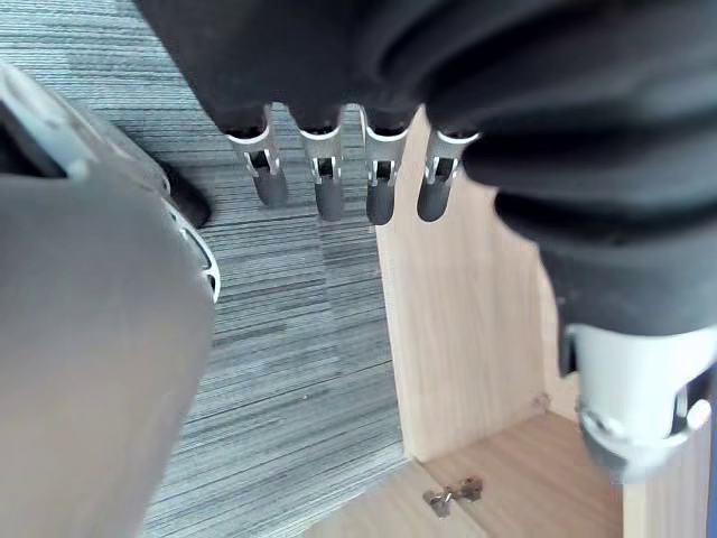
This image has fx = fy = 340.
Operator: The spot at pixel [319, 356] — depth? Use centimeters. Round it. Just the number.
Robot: 64
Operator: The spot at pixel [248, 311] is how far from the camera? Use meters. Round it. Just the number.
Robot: 0.58
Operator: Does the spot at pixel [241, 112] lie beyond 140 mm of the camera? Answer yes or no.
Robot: no
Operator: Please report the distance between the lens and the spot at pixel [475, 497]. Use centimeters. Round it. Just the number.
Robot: 57
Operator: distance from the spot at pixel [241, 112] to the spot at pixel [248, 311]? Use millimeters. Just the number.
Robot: 531
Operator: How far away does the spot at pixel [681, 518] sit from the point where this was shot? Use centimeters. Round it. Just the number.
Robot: 32
